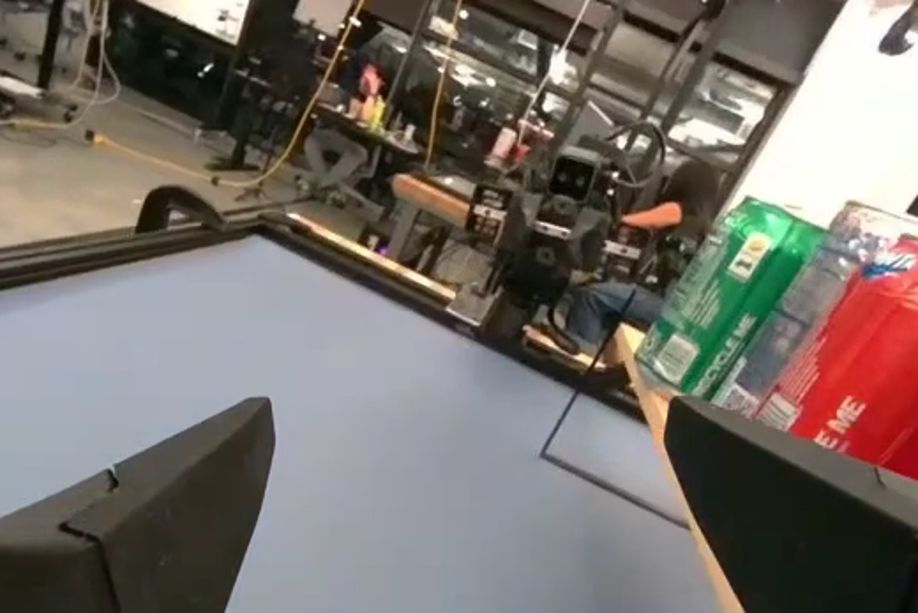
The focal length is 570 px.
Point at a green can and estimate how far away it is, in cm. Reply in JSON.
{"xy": [759, 246], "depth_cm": 32.7}
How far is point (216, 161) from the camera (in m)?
4.558
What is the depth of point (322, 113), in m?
4.104
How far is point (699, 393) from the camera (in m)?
0.344
